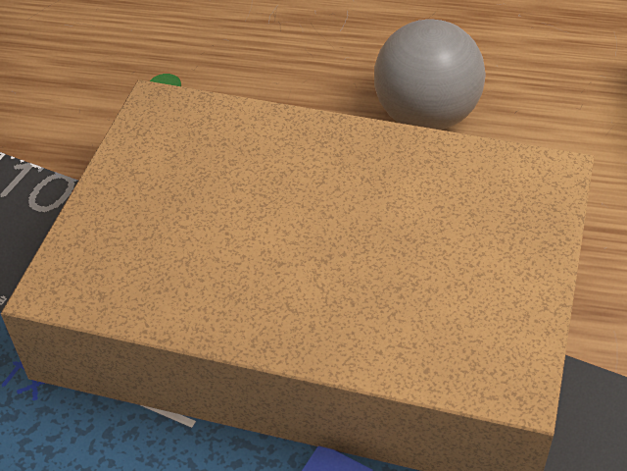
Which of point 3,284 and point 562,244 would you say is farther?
point 3,284

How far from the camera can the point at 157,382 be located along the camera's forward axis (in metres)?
0.421

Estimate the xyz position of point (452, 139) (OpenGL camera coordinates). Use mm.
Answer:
(63, 43, -471)

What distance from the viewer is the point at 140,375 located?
420 millimetres

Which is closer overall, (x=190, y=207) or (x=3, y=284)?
(x=190, y=207)

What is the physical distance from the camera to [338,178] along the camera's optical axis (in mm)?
457

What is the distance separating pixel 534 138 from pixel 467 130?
0.113ft

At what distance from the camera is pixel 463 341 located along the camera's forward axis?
0.398 m

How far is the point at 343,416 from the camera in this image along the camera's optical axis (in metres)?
0.401

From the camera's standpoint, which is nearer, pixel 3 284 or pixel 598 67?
pixel 3 284

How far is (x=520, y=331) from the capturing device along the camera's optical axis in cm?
40.0

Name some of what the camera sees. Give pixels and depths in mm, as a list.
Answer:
- box (314, 279): 420 mm

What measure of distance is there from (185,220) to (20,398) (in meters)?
0.104

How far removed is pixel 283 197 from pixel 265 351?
0.081 meters

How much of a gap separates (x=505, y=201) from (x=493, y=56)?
165mm

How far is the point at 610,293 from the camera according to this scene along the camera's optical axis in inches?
18.58

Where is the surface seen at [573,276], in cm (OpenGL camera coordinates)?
(10.4, -1.6, -41.7)

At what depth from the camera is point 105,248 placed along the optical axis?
43.4 centimetres
